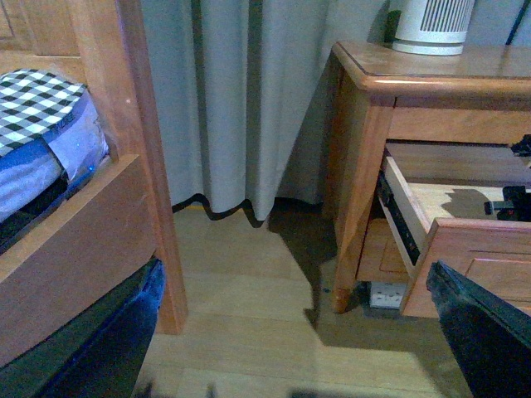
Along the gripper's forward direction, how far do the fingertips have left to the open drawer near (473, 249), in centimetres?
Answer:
17.2 cm
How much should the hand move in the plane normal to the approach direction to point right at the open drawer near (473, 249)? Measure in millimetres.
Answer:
190 mm to the right; 125 mm down
